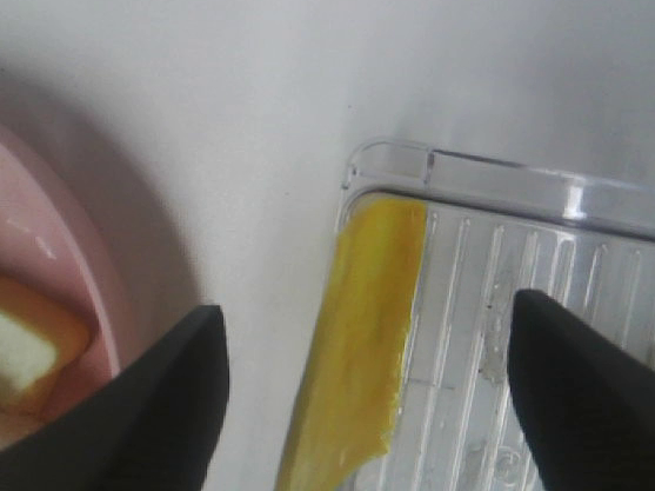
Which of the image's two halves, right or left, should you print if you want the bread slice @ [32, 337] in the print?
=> left
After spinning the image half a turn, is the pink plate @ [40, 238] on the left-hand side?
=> no
